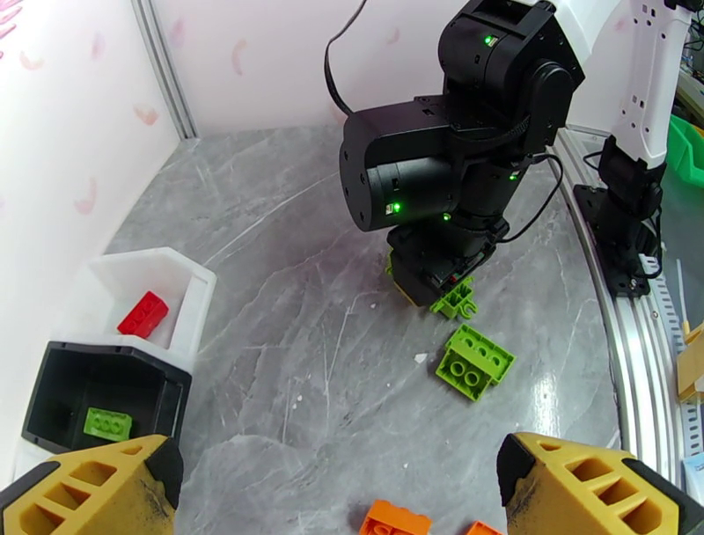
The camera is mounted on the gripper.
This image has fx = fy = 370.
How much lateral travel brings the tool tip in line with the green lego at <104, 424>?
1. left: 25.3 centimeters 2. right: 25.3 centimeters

1

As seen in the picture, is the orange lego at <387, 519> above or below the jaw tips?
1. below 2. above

1

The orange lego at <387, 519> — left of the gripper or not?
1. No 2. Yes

1

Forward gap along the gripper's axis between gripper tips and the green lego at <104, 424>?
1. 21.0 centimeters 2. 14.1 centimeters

2

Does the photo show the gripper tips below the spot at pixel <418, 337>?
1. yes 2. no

1

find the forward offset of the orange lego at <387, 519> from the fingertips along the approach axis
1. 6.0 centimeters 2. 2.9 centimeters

1

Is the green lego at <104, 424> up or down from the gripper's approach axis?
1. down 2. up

1

